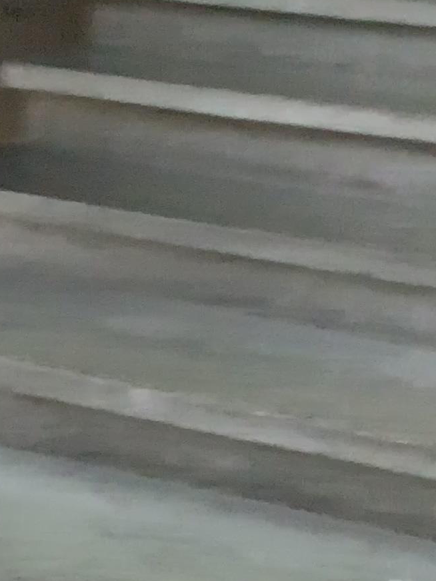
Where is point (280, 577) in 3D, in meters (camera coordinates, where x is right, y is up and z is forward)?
(0.08, -0.37, 1.37)

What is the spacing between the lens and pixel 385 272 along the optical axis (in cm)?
170

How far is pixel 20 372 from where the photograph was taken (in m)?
1.50

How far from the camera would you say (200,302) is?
69.4 inches

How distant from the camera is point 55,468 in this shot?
1.56 meters

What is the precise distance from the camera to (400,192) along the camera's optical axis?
6.30 feet

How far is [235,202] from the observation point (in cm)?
186

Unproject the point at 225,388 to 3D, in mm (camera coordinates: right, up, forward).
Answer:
(10, -139, 1518)

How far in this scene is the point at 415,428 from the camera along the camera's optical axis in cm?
145

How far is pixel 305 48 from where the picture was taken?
7.25 ft

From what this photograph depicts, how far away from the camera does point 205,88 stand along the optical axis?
203cm
